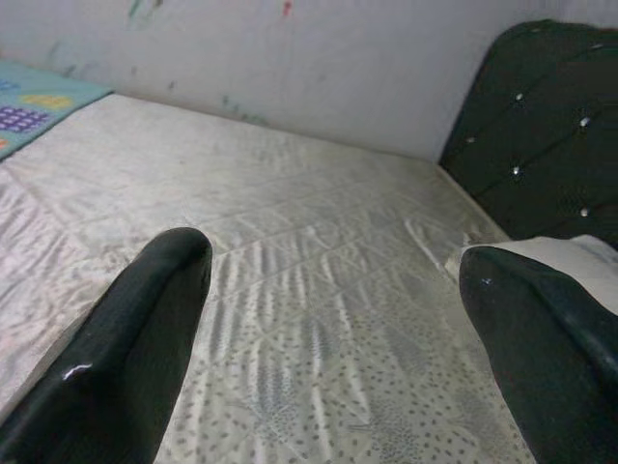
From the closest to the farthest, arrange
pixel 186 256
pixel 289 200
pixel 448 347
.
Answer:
1. pixel 186 256
2. pixel 448 347
3. pixel 289 200

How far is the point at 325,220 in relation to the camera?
0.918m

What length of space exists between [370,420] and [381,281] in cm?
31.4

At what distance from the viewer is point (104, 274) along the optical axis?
1.942 feet

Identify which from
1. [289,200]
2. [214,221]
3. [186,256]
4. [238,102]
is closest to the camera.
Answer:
[186,256]

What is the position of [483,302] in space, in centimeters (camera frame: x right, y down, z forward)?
(4.0, 1.7, 9.2)

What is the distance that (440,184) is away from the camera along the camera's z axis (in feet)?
4.416

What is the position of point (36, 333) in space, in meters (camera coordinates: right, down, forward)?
(-0.340, 0.125, 0.481)

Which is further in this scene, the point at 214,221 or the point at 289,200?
the point at 289,200

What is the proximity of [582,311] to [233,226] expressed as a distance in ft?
2.476

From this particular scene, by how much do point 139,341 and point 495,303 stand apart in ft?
0.236

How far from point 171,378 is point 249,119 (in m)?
1.391

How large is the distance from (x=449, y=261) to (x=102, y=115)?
999mm

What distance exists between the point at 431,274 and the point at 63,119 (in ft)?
3.245

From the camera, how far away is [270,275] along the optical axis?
691 millimetres

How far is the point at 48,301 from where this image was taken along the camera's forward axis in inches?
20.69

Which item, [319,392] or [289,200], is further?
[289,200]

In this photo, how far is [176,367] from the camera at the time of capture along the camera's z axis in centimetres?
8.0

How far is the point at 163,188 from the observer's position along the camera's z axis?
0.849 m

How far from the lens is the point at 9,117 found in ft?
3.061

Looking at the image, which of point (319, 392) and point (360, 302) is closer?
point (319, 392)

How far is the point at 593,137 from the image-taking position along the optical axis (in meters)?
0.908

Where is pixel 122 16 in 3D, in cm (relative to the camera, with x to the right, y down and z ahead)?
(-58.3, -65.5, 119.3)
